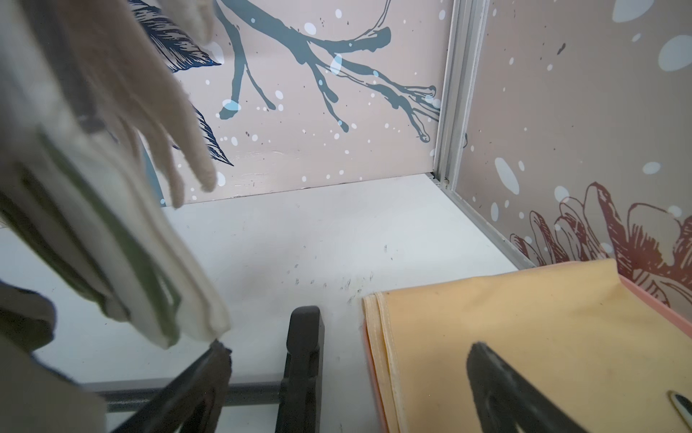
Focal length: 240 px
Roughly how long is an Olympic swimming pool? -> 50 metres
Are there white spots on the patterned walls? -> Yes, there are.
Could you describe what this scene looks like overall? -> A white surface stands against pale pinkish walls decorated with branches, flowers and white spots. Tan-orange fabric lies on the right, while pale glove-like items hang blurred in the upper left. Dark gripper parts reach in from the bottom edge.
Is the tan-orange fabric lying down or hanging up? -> Lying down
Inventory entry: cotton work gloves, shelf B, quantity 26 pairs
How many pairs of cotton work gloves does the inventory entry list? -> The entry lists 26 pairs of cotton work gloves.
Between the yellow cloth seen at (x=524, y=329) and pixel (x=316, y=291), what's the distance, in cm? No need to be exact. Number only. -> 20
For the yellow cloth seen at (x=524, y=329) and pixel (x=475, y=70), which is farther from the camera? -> pixel (x=475, y=70)
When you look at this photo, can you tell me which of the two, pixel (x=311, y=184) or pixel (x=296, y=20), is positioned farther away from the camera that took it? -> pixel (x=311, y=184)
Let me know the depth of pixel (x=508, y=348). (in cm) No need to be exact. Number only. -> 19
